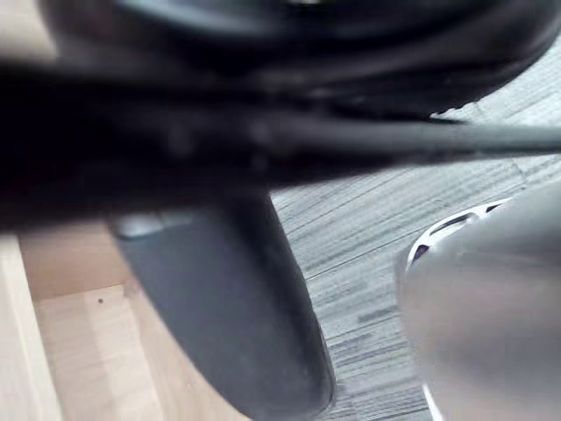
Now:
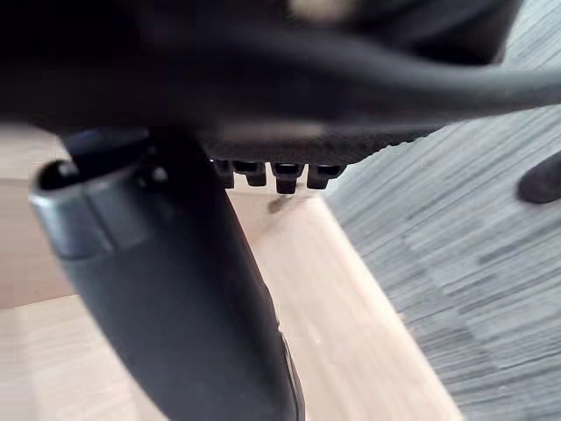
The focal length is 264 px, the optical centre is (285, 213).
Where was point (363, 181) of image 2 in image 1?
hidden
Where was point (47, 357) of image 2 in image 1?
out of view
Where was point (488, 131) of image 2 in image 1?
[382, 205]
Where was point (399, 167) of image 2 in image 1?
[306, 219]
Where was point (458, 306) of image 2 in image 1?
[337, 360]
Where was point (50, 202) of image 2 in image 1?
moved
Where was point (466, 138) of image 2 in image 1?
[364, 206]
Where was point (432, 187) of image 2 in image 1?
[331, 244]
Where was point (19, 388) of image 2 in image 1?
out of view
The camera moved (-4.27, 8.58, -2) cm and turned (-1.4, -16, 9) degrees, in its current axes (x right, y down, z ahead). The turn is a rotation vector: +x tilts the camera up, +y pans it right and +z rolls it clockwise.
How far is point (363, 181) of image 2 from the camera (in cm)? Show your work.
Same point in image 1: hidden, so can't triangulate
Depth by eye ~ 70.8 cm
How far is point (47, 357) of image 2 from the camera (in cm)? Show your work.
Same point in image 1: out of view, so can't triangulate
Depth by eye ~ 46.2 cm
